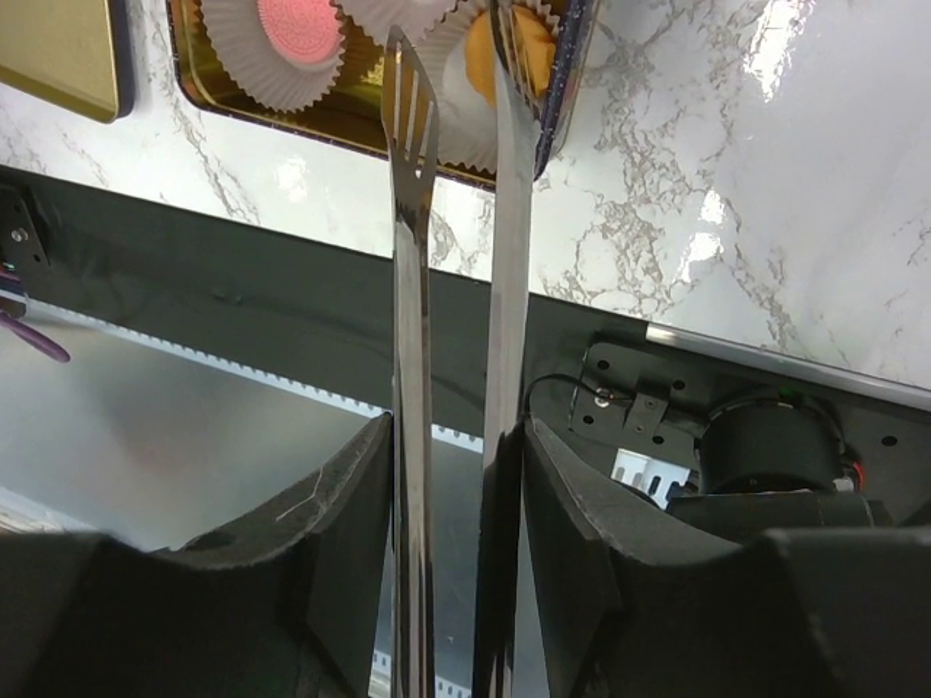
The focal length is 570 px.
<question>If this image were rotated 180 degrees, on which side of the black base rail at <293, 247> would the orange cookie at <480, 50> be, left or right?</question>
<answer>Left</answer>
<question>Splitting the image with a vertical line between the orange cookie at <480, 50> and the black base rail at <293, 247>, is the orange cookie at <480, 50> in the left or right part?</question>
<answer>Right</answer>
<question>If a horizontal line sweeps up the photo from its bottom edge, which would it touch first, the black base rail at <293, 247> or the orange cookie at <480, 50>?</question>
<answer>The black base rail</answer>
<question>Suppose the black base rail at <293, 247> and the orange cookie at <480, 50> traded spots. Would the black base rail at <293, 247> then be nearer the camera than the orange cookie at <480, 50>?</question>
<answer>Yes</answer>
